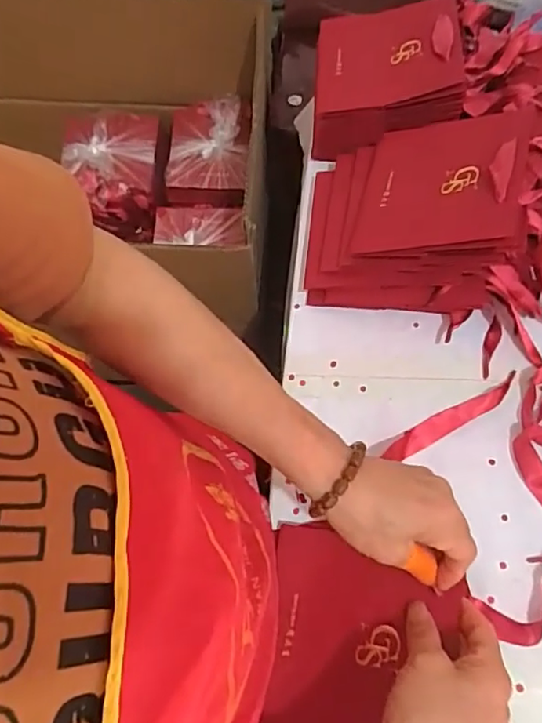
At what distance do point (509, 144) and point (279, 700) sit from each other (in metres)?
0.45

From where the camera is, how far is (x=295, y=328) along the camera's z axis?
53.2 cm

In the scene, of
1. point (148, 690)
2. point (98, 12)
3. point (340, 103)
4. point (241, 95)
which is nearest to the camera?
point (148, 690)

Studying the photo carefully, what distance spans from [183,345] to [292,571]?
0.655 ft

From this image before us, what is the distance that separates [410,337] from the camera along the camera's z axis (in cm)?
50.8

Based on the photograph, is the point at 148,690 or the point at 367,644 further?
the point at 367,644

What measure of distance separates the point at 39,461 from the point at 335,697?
305 millimetres

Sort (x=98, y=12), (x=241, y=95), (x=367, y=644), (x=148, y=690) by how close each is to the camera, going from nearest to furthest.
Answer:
1. (x=148, y=690)
2. (x=367, y=644)
3. (x=98, y=12)
4. (x=241, y=95)

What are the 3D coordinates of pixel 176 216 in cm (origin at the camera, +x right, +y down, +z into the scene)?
(-13.2, -20.5, 81.5)

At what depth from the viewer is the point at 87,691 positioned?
0.16 metres

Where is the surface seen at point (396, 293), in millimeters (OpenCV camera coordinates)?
(111, -60, 496)

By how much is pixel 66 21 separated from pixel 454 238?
0.66m

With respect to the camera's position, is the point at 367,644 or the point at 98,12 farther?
the point at 98,12

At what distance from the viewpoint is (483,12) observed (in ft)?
1.76

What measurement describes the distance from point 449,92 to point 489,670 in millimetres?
465

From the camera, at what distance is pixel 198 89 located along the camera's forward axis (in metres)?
0.88

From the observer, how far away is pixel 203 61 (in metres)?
0.83

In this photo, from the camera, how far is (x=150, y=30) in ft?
2.60

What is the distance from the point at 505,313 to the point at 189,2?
0.59 metres

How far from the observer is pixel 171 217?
81.6 centimetres

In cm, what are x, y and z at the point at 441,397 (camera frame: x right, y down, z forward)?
(14.6, 3.0, 47.8)

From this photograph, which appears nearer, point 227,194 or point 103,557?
point 103,557

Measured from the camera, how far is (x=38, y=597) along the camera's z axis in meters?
0.15
